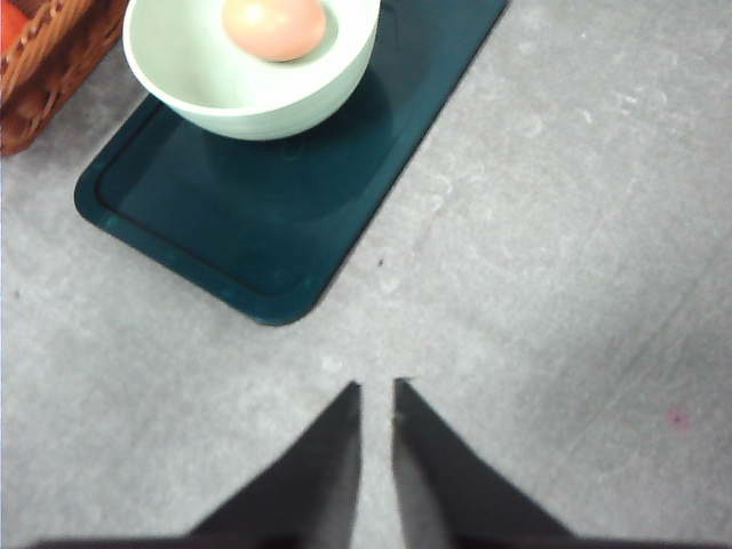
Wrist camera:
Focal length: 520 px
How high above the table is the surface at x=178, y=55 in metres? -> 0.036m
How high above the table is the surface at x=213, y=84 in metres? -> 0.020m
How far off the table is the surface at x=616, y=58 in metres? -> 0.000m
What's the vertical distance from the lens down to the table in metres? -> 0.259m
